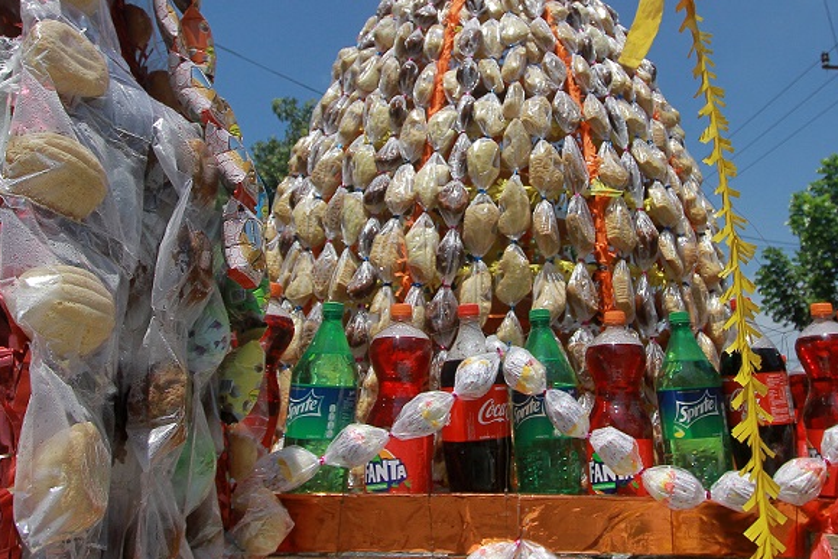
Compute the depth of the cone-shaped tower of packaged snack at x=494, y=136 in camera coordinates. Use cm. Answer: 146.2 cm
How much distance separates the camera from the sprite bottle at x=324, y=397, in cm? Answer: 119.8 cm
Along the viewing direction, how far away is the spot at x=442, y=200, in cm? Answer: 140.7 cm
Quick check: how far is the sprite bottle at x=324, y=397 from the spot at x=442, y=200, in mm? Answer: 346 mm
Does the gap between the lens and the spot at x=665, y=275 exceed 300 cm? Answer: nope
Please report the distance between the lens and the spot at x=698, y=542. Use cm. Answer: 107.7 cm
